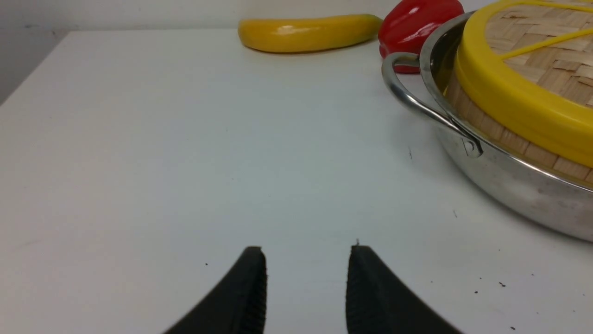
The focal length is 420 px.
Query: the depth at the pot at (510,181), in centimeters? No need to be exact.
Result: 27 cm
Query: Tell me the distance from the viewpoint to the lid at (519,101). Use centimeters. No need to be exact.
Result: 26 cm
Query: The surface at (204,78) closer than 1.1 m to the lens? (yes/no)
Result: yes
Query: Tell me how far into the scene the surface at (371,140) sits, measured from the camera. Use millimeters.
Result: 378 mm
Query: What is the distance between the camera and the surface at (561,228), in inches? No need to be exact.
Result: 11 in
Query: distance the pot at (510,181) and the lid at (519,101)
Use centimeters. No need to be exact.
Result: 5 cm
